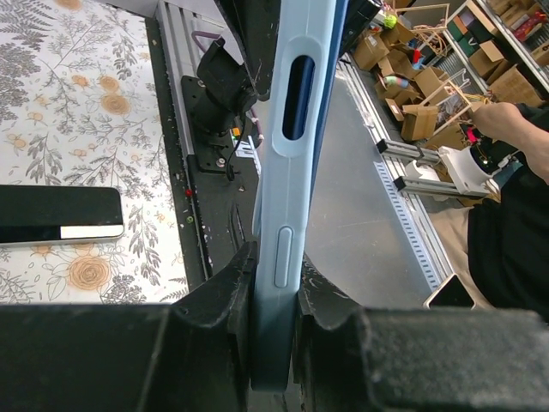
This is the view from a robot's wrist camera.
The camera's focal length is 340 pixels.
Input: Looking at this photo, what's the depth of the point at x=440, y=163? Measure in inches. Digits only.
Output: 37.8
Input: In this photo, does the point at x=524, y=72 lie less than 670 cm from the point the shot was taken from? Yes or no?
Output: Yes
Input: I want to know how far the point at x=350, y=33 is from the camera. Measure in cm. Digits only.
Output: 76.6
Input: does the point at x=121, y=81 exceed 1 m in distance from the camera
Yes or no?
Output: No
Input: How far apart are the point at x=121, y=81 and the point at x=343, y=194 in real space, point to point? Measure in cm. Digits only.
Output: 44.1
